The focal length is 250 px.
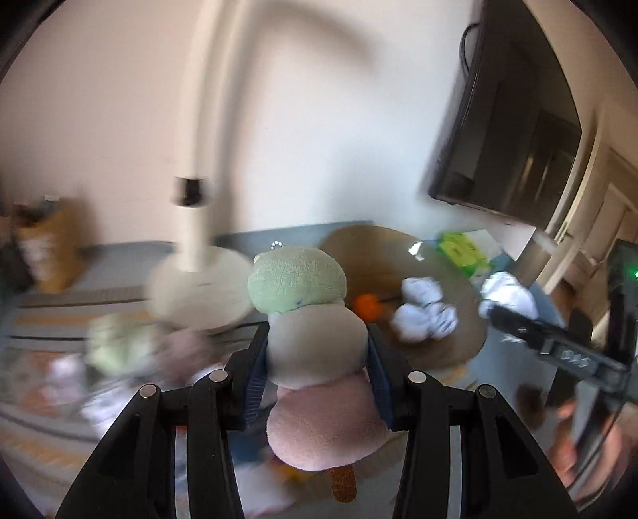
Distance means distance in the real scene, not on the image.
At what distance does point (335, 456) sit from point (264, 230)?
35.9 cm

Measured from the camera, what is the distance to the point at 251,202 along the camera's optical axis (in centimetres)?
35.3

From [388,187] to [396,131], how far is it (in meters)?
0.111

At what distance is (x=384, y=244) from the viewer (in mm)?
395

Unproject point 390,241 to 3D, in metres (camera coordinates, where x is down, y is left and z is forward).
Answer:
(-0.042, -0.125, 0.396)

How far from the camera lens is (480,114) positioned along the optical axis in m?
0.271

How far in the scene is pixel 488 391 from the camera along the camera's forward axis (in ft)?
0.200

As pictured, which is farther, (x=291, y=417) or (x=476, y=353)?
(x=476, y=353)

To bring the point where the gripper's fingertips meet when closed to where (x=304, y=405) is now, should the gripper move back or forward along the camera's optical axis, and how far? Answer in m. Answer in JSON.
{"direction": "back", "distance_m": 0.044}

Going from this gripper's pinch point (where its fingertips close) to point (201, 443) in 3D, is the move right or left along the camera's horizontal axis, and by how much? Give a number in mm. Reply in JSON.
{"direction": "left", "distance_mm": 30}

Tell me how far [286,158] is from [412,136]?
0.756 feet

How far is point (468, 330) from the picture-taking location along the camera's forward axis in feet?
0.925

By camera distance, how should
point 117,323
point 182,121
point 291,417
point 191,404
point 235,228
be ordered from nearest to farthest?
1. point 191,404
2. point 291,417
3. point 117,323
4. point 182,121
5. point 235,228

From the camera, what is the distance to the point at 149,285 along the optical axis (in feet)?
0.850

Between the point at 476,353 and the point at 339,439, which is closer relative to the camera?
the point at 339,439

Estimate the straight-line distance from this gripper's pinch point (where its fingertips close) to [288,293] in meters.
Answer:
0.025

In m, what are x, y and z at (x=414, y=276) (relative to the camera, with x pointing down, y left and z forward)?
(0.016, -0.163, 0.385)

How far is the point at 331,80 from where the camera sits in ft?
0.870

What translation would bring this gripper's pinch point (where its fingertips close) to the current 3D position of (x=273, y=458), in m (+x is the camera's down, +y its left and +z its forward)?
(0.134, 0.037, 0.035)

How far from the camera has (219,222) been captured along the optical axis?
13.90 inches

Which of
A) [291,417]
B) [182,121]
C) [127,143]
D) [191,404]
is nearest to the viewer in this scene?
[191,404]

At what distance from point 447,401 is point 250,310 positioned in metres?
0.245

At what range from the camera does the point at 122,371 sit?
12.7 cm

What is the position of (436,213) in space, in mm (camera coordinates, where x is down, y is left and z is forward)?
(-126, -285, 524)

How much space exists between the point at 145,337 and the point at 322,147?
329 millimetres

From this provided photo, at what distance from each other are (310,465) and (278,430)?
2.0 centimetres

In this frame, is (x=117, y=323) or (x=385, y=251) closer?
(x=117, y=323)
